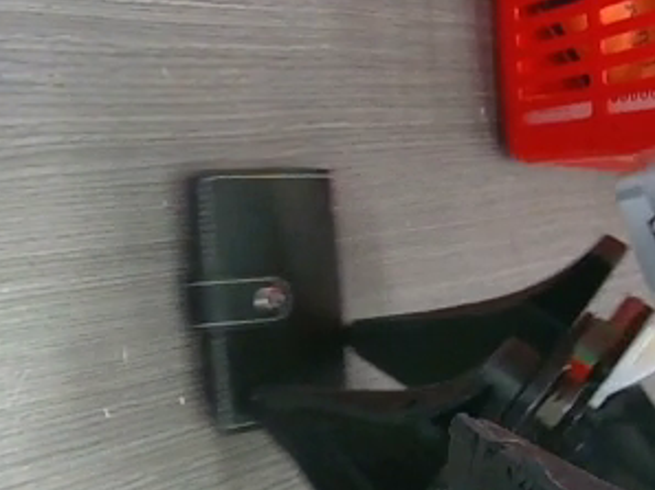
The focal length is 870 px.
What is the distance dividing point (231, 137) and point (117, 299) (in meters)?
0.090

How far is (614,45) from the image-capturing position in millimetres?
450

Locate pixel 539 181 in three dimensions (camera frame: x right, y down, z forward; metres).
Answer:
(0.122, -0.036, 0.529)

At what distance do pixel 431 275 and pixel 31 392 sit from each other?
0.744 ft

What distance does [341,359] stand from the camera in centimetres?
38.0

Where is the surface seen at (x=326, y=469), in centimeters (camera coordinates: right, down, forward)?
(-0.1, 8.1, 31.1)

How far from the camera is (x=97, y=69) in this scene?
0.323 metres

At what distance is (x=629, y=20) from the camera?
0.445 meters

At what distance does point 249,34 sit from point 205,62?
0.030 m

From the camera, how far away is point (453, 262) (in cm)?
46.6

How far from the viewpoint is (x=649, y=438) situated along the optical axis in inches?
10.96

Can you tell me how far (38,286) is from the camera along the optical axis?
29.7cm

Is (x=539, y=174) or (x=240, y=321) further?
(x=539, y=174)

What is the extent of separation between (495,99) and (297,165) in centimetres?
16.8

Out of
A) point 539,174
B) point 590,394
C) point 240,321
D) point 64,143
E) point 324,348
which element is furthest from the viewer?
point 539,174

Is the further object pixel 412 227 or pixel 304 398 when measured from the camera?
pixel 412 227

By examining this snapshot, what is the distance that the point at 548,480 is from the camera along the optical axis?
0.362 feet

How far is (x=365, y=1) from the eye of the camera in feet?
1.425

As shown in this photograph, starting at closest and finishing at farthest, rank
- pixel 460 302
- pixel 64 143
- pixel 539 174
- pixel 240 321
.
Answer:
pixel 64 143 < pixel 240 321 < pixel 460 302 < pixel 539 174

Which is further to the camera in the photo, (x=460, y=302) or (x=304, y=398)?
(x=460, y=302)

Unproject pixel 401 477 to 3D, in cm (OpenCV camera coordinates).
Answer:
(2.4, 7.8, 29.0)

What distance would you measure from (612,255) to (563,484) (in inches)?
8.87

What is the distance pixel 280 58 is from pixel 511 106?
0.154 meters
